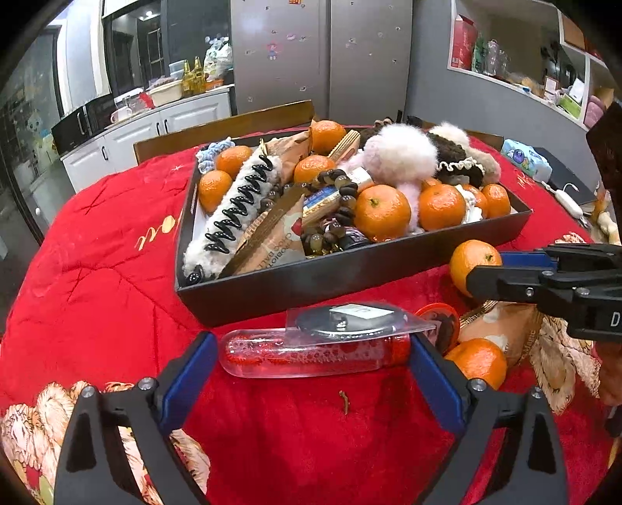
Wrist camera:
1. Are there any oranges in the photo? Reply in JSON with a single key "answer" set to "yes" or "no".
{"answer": "yes"}
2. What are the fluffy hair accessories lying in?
a dark grey tray
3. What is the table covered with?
a red tablecloth
4. Range to the spot seen at column 350, row 323 in centimetres? Answer in a sentence.
The picture puts the spot seen at column 350, row 323 at a depth of 11.2 cm.
